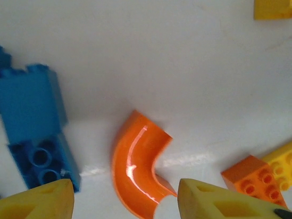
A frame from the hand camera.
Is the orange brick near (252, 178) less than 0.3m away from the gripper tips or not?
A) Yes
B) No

A

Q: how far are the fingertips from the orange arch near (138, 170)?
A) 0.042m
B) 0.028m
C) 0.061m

C

